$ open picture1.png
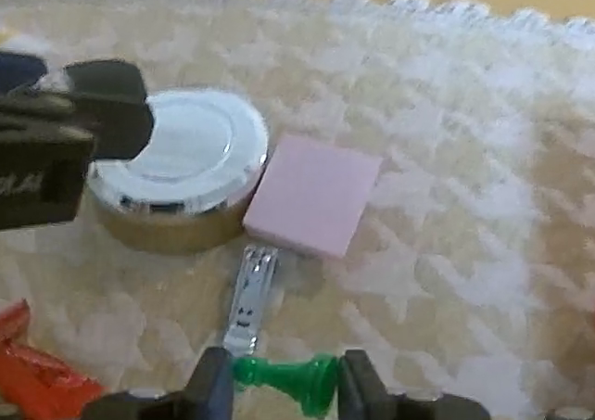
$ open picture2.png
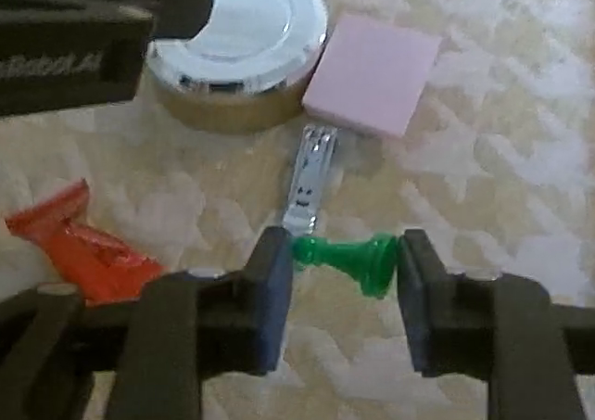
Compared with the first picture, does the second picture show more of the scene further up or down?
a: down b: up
a: down
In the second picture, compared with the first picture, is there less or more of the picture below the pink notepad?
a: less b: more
b: more
